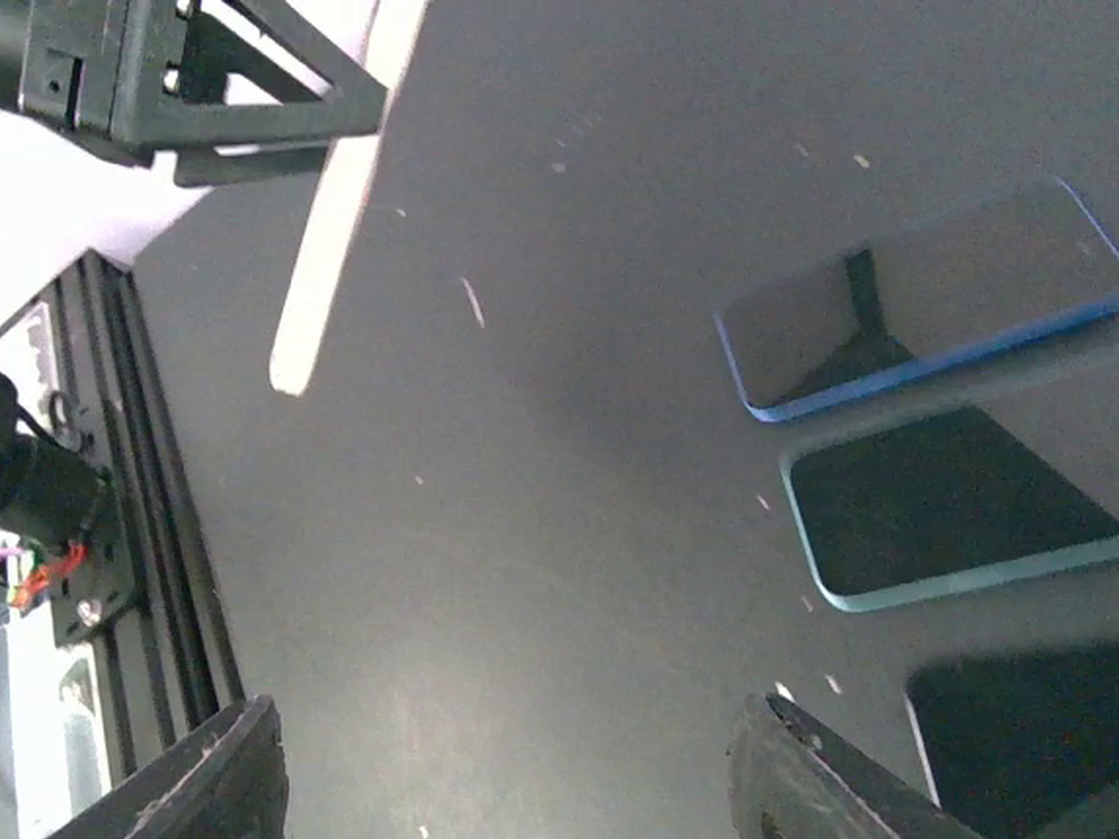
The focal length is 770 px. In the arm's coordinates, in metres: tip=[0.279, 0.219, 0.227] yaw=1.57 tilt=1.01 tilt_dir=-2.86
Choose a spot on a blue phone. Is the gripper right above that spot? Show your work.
Blue phone: at (1008, 272)
Where the gripper would land: (762, 831)
Offset right in the image ≈ 0.132 m
Offset up in the image ≈ 0.202 m
Image right, in the arm's axes = (cos(yaw), sin(yaw)) = (cos(1.57), sin(1.57)) = (0.001, 1.000)
Image up, in the arm's axes = (-sin(yaw), cos(yaw)) = (-1.000, 0.001)
Move = offset right * image right + offset up * image up = 0.132 * (0.001, 1.000) + 0.202 * (-1.000, 0.001) = (-0.202, 0.132) m
Goal = tip + move = (0.279, 0.219) + (-0.202, 0.132) = (0.077, 0.351) m
Length of the move = sqrt((-0.202)^2 + 0.132^2) = 0.241 m
Lined up (within 0.02 m)? 0.241 >= 0.02, so no
